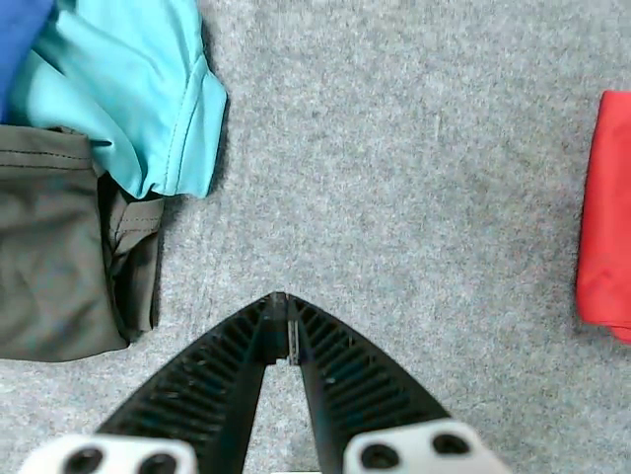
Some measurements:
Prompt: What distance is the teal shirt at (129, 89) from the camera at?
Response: The distance between the lens and the teal shirt at (129, 89) is 0.255 meters.

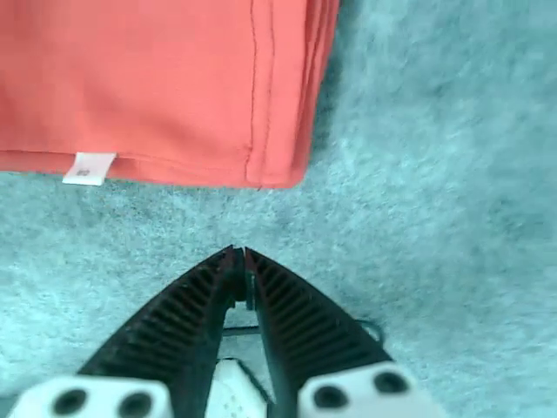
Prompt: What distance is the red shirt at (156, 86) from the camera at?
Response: The distance between the lens and the red shirt at (156, 86) is 0.159 meters.

